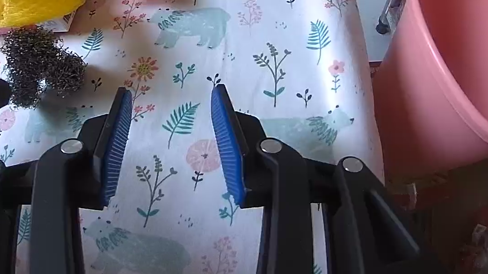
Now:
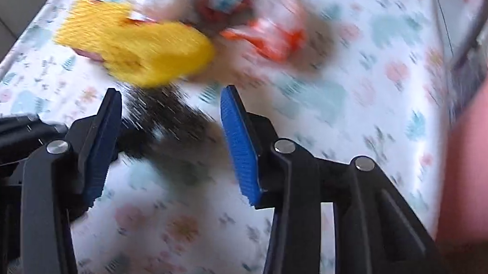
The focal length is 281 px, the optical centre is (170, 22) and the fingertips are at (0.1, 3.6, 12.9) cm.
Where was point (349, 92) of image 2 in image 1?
[231, 14]
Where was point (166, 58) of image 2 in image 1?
out of view
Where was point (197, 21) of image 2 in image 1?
out of view
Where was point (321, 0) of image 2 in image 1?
out of view
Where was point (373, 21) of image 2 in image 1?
out of view
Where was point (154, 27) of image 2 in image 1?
out of view
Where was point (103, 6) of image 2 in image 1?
out of view
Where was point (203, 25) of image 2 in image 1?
out of view
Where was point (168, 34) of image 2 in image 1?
out of view
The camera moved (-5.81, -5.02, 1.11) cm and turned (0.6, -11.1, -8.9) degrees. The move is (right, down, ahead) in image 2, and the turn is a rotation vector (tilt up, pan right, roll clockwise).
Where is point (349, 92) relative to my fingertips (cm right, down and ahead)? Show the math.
Same point in image 1: (231, 14)
Lens distortion: too large to triangulate
Estimated depth ~ 18.9 cm
Right of the camera ~ 14.5 cm
Down from the camera ~ 5.7 cm
From the fingertips = (right, down, depth) - fingertips = (14.5, 5.7, 18.9) - (0.1, 3.6, 12.9) = (14.4, 2.1, 6.0) cm
Between the fingers? no
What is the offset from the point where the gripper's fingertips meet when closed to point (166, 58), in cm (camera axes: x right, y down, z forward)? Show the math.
Same point in image 1: out of view, so can't triangulate
Estimated depth ~ 17.8 cm
Right of the camera = (x - centre x) * depth / focal length = (166 - 170) * 17.8 / 281 = -0.3 cm
Down from the camera = (y - centre y) * depth / focal length = (58 - 22) * 17.8 / 281 = 2.3 cm
From the fingertips = (right, down, depth) - fingertips = (-0.3, 2.3, 17.8) - (0.1, 3.6, 12.9) = (-0.4, -1.3, 4.9) cm
Between the fingers? no
